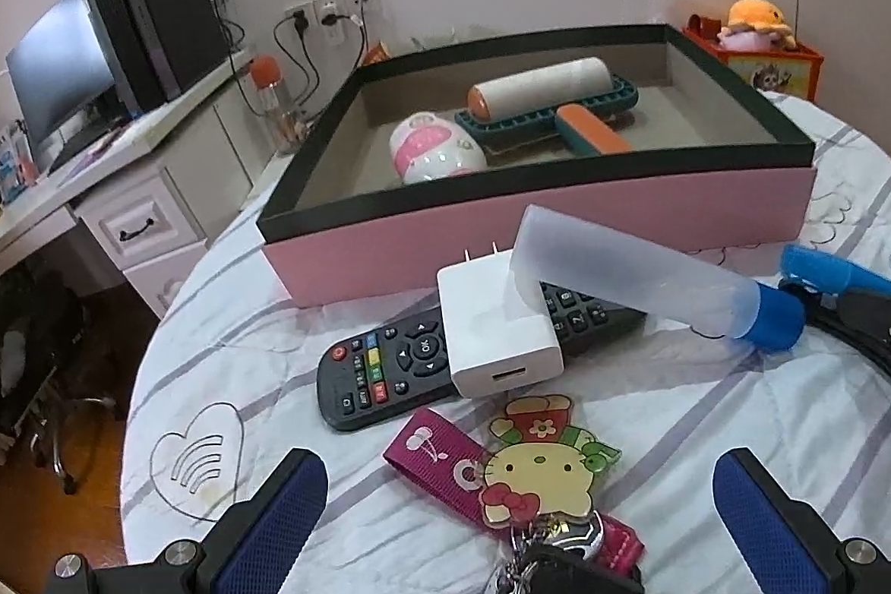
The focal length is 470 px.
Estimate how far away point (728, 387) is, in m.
0.170
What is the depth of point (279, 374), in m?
0.203
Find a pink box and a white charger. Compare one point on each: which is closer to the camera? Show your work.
Pink box: at (667, 207), depth ≈ 20.4 cm
White charger: at (497, 342), depth ≈ 16.3 cm
Depths: 16.3 < 20.4
Closer: white charger
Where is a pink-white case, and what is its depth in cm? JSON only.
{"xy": [437, 152], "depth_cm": 23.9}
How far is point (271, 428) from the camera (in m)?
0.183
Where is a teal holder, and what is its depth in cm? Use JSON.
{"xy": [604, 110], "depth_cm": 29.8}
